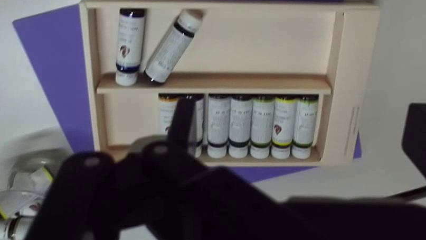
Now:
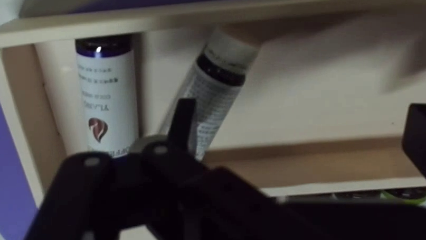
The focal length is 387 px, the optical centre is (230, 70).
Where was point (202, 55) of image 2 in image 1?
[176, 22]
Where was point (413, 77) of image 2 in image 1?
[271, 44]
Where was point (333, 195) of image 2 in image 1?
[230, 96]
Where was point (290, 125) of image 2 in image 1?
[213, 62]
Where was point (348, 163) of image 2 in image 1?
[238, 82]
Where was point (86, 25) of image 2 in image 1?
[126, 2]
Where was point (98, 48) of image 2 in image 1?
[131, 13]
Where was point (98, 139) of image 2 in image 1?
[124, 56]
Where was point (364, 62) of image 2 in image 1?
[249, 35]
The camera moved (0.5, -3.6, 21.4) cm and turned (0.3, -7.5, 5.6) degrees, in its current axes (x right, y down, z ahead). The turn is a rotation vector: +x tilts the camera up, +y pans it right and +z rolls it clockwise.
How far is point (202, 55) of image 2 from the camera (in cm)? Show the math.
Match in image 1: (176, 22)
Lens distortion: small
Without the rotation = (176, 22) rotated by (-0.3, 7.5, -5.6) degrees = (223, 28)
Disparity in y = 28 - 55 = -27 px
Pixels from centre = 28 - 70 = -42 px
Depth = (focal length · move down - pixels from centre · move ahead) / disparity = (387 · (-3.6) - (-42) · 21.4) / (-27) = (-1393.2 - (-898.8)) / (-27) = -494.4 / (-27) = 18.3 cm
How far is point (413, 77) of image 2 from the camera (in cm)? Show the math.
Match in image 1: (271, 44)
Lens distortion: small
Without the rotation = (271, 44) rotated by (-0.3, 7.5, -5.6) degrees = (320, 39)
Disparity in x = 320 - 413 = -93 px
Pixels from centre = 320 - 230 = 90 px
Depth = (focal length · move right - pixels from centre · move ahead) / disparity = (387 · 0.5 - 90 · 21.4) / (-93) = (193.5 - 1926) / (-93) = -1732.5 / (-93) = 18.6 cm
